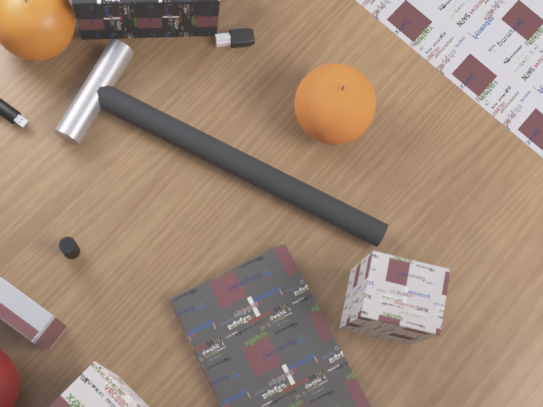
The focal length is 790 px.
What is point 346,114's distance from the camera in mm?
743

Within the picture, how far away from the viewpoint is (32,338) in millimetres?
643

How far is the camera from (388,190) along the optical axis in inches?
31.52

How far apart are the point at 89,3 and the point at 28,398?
0.368m

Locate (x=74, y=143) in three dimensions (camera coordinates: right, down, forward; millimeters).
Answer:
(-193, -59, 771)

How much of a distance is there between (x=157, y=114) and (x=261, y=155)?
0.112 m

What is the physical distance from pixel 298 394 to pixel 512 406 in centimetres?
20.9

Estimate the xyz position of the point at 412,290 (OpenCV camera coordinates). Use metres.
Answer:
(0.121, 0.075, 0.678)

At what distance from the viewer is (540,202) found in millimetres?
815

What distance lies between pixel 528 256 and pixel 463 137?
13.8 cm

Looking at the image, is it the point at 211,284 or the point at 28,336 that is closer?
the point at 28,336

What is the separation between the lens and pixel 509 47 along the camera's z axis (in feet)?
5.477

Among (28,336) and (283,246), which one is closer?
(28,336)

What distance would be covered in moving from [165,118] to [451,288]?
32.9 cm

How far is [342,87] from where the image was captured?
73.8cm

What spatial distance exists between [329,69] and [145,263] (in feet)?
0.838

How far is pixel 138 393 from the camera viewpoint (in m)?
0.723

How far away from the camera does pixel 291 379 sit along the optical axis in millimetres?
729

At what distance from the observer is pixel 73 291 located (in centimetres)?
74.1

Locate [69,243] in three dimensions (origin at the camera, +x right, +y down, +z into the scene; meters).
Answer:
(-0.184, 0.037, 0.722)
